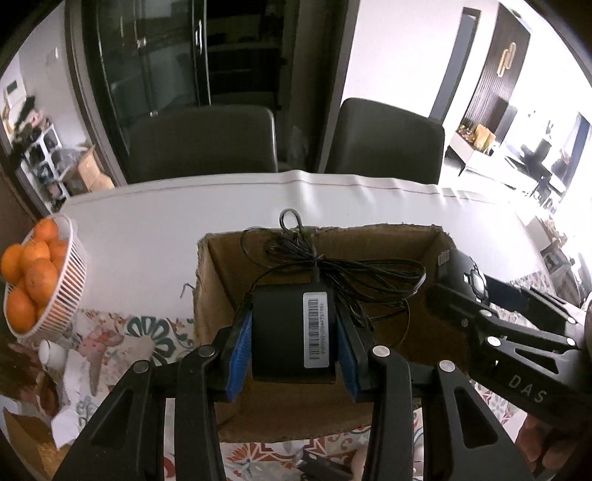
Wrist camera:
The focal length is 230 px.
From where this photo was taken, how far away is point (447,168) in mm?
Approx. 1990 mm
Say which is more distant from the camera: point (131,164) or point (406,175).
Point (406,175)
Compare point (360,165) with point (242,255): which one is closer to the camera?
Point (242,255)
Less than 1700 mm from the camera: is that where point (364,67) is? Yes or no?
Yes
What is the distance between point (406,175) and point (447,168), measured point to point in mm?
Approx. 2058 mm
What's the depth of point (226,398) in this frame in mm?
Approx. 62 mm
